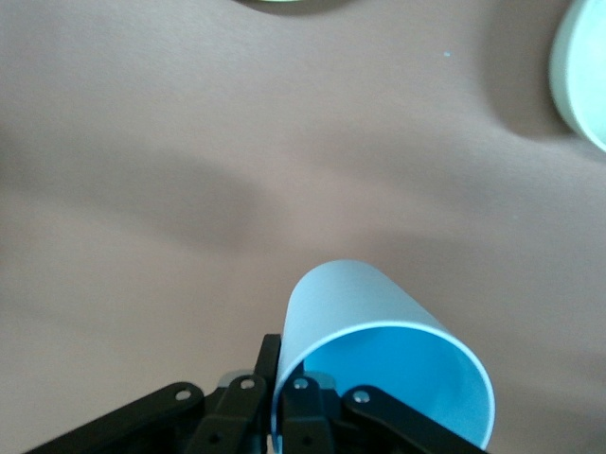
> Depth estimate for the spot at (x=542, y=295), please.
The camera is 323 millimetres from the spot at (x=542, y=295).
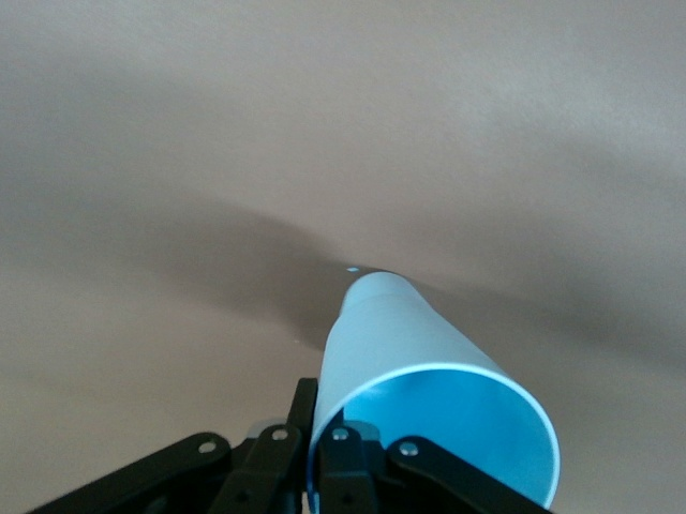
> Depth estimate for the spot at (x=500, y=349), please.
The camera is 339 millimetres from the spot at (x=500, y=349).
